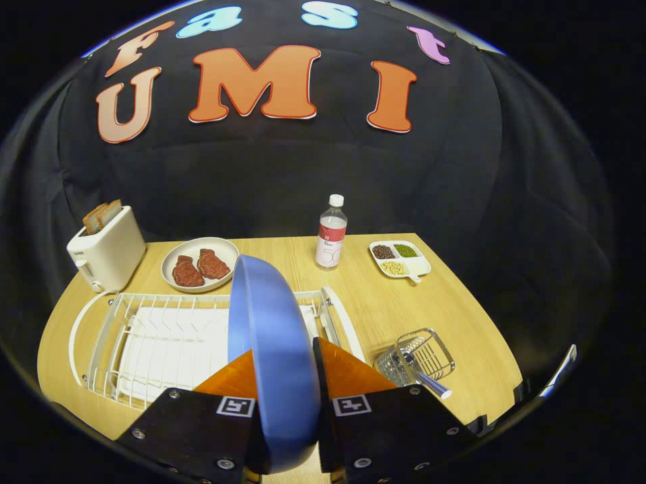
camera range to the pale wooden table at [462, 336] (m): 0.355
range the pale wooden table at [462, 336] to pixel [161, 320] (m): 0.600
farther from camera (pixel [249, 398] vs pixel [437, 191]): pixel [437, 191]
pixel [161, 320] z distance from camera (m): 0.298
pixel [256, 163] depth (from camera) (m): 0.550
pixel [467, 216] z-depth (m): 0.725
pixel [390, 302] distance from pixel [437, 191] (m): 0.524
